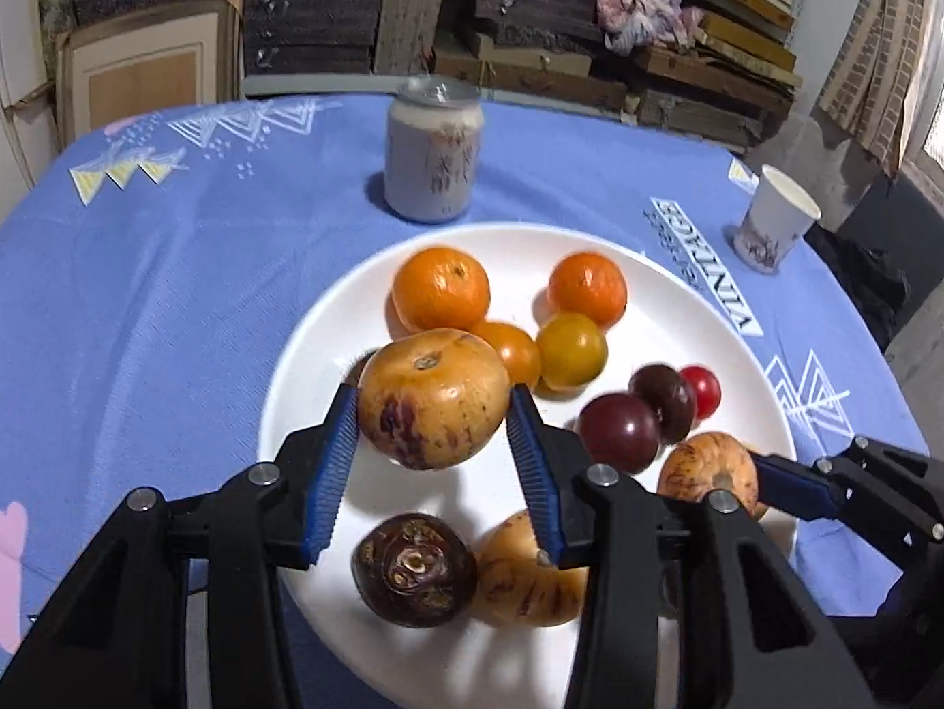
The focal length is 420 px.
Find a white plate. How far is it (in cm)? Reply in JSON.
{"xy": [356, 314], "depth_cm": 19.7}
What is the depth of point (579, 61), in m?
1.085
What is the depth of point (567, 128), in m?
0.442
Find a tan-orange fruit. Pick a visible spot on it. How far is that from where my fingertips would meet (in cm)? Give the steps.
Where the fingertips would meet: at (430, 401), depth: about 13.1 cm
Tan-orange fruit: at (431, 392), depth: about 10.3 cm
Forward = object depth - fingertip depth = 10.3 - 13.1 = -2.8 cm
Right of the fingertips: about 0.0 cm
Down from the fingertips: about -1.0 cm
Total distance = sqrt(forward^2 + right^2 + down^2) = sqrt((-2.8)^2 + 0.0^2 + (-1.0)^2) = 3.0 cm
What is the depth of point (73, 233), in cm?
24.6
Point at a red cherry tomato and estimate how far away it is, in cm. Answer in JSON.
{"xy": [704, 383], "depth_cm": 17.9}
